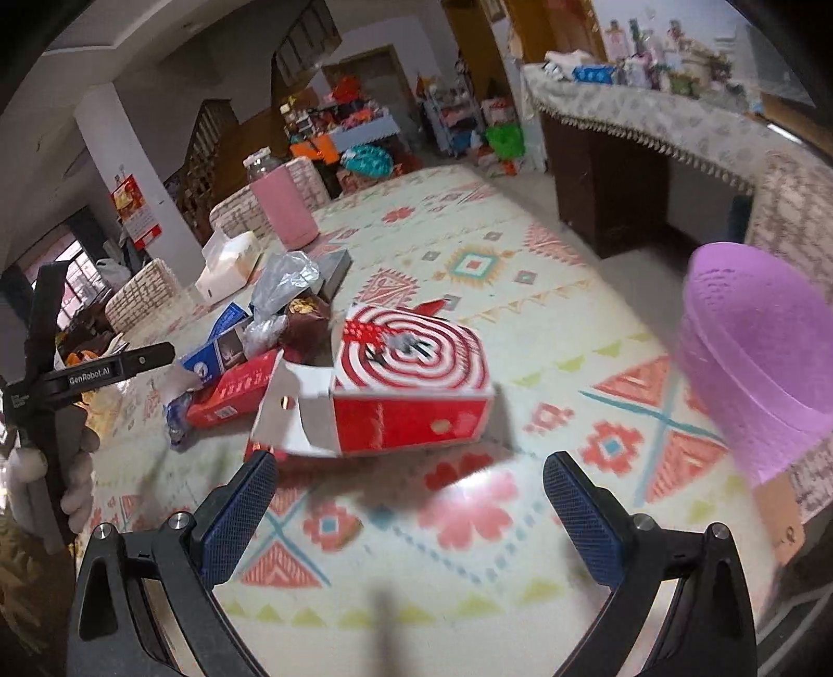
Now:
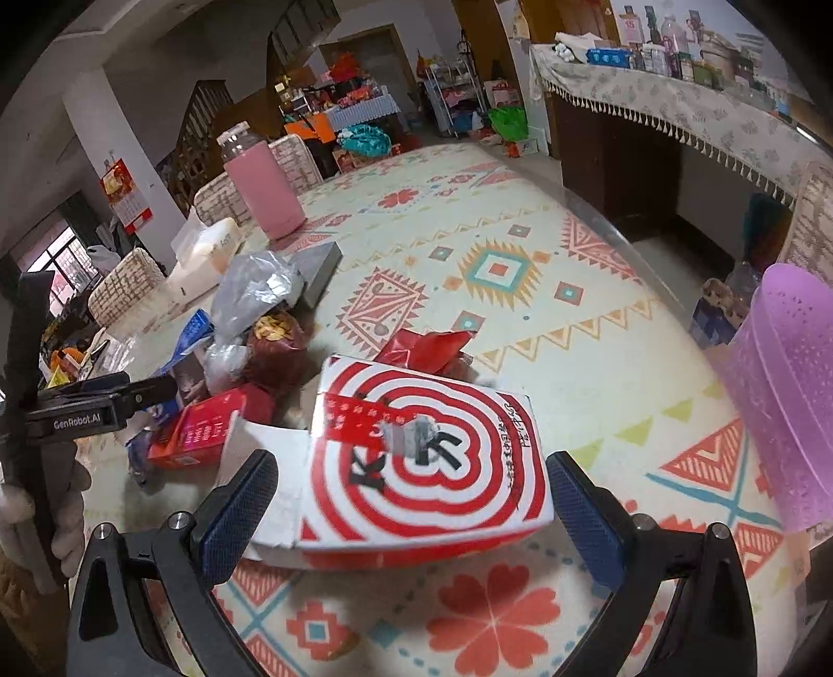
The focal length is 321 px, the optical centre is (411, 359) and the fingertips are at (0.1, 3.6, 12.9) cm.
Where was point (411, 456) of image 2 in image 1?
[400, 349]
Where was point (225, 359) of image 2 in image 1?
[264, 329]
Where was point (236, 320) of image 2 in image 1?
[273, 301]
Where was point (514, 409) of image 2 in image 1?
[467, 333]
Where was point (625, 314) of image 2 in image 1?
[569, 289]
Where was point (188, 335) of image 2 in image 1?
[223, 323]
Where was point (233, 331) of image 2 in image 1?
[271, 310]
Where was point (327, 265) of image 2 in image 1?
[341, 267]
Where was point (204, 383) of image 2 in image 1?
[242, 353]
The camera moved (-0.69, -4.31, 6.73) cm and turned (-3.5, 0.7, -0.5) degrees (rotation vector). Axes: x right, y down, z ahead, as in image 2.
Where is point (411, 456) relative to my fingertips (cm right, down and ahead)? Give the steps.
In image 1: (400, 349)
Lens distortion: small
Corrected for the turn = (400, 349) rotated by (3.5, -0.7, 0.5) degrees = (396, 329)
Disparity in y = 329 - 456 = -127 px
Pixels from centre = 329 - 359 = -30 px
Depth = (focal length · move down - pixels from centre · move ahead) / disparity = (321 · (-4.31) - (-30) · 6.73) / (-127) = (-1383.51 - (-201.9)) / (-127) = -1181.61 / (-127) = 9.3 cm
Right of the camera = (x - centre x) · depth / focal length = (411 - 411) · 9.3 / 321 = 0.0 cm
Down from the camera = (y - centre y) · depth / focal length = (456 - 359) · 9.3 / 321 = 2.8 cm
From the fingertips = (right, down, depth) - fingertips = (0.0, 2.8, 9.3) - (0.1, 3.6, 12.9) = (-0.1, -0.8, -3.6) cm
Would the fingertips close on that exact spot? maybe
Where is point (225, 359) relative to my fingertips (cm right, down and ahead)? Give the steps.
In image 1: (264, 329)
Lens distortion: significant, but it mostly cancels in the depth
Corrected for the turn = (264, 329) rotated by (3.5, -0.7, 0.5) degrees = (258, 308)
Disparity in y = 308 - 359 = -51 px
Pixels from centre = 308 - 359 = -51 px
Depth = (focal length · move down - pixels from centre · move ahead) / disparity = (321 · (-4.31) - (-51) · 6.73) / (-51) = (-1383.51 - (-343.23)) / (-51) = -1040.28 / (-51) = 20.4 cm
Right of the camera ≈ -13.4 cm
Down from the camera ≈ -0.1 cm
From the fingertips = (right, down, depth) - fingertips = (-13.4, -0.1, 20.4) - (0.1, 3.6, 12.9) = (-13.5, -3.7, 7.5) cm
Would the fingertips close on that exact spot? no
